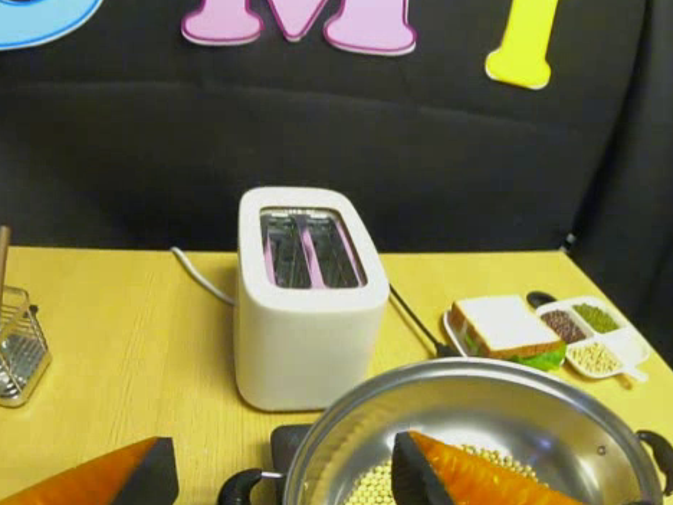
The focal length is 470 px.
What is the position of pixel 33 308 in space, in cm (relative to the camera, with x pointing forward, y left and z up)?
(48.8, 37.4, -8.4)

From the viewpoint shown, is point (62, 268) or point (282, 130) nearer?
point (62, 268)

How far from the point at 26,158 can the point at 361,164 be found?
1.819 ft

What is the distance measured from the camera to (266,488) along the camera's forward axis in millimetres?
337

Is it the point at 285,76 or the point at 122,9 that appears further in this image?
the point at 285,76

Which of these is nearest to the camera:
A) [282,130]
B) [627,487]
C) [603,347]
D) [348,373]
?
[627,487]

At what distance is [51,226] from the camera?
0.684 m

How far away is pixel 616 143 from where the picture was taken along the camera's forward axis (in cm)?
86.7

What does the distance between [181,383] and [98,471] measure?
35.2 centimetres

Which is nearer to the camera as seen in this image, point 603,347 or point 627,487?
point 627,487

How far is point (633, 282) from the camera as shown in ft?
3.026

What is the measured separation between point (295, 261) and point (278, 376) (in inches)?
4.54

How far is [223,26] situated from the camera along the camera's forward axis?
580mm

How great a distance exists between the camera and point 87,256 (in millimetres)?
604

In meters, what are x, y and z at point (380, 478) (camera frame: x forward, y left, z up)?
(0.304, -0.036, -0.188)

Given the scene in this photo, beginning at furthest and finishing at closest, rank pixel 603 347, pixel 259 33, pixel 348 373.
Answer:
pixel 259 33, pixel 603 347, pixel 348 373

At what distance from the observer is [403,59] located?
0.674m

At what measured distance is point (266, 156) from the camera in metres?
0.720

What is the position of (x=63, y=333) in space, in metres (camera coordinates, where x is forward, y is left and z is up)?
(0.467, 0.313, -0.110)

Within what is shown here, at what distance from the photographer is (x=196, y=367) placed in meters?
0.464

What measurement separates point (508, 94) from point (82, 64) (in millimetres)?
707

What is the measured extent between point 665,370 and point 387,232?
56.5 cm

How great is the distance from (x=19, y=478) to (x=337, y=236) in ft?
1.330
